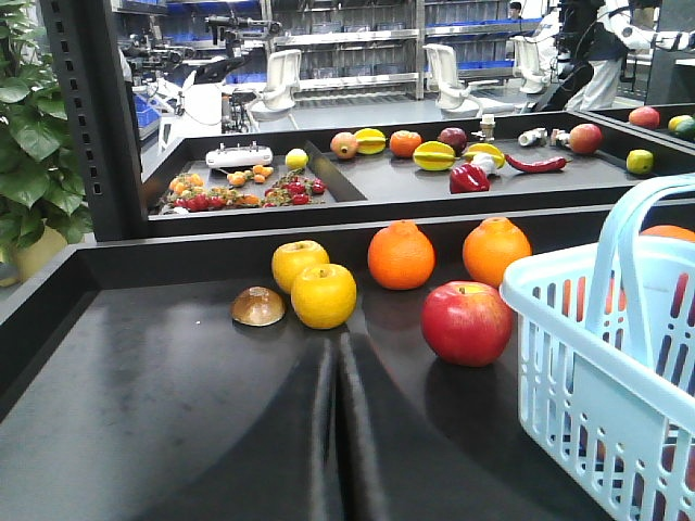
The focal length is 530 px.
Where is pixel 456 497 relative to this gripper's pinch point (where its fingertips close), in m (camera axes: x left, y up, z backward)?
(-0.013, 0.001, 0.059)

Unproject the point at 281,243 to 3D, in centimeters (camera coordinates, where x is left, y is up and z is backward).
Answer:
(9.0, -0.7, -81.5)

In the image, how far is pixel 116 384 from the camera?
0.587 m

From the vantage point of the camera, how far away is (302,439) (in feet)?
0.249

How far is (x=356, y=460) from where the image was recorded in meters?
0.077

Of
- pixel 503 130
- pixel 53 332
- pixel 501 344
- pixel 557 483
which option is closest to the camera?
pixel 557 483

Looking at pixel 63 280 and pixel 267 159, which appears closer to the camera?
pixel 63 280

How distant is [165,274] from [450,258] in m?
0.441

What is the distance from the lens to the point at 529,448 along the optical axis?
47.5cm

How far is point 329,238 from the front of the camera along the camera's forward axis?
0.815 m

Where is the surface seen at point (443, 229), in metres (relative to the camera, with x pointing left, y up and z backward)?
(-0.159, 0.015, -0.827)

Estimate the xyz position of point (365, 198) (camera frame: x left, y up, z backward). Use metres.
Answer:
(-0.051, 0.083, -1.085)

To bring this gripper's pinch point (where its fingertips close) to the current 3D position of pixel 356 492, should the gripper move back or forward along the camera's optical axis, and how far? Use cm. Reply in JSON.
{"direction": "back", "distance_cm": 4.5}

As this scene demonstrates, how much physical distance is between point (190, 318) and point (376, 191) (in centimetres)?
61.3

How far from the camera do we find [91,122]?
2.537 feet

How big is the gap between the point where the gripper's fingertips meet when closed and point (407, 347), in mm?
525

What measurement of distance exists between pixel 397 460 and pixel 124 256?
0.802 meters

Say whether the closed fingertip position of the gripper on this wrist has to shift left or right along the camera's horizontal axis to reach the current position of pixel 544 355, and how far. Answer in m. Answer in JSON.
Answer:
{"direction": "right", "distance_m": 0.157}

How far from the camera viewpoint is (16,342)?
610 mm

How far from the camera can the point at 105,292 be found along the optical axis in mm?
804

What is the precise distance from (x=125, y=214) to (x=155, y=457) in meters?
0.464

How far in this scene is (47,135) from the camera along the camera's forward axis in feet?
6.593

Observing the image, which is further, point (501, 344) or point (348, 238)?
point (348, 238)

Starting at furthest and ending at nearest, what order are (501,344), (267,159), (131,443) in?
(267,159) → (501,344) → (131,443)

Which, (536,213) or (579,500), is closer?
(579,500)

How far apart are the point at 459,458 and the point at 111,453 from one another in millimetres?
501

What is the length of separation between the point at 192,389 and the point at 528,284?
359 millimetres
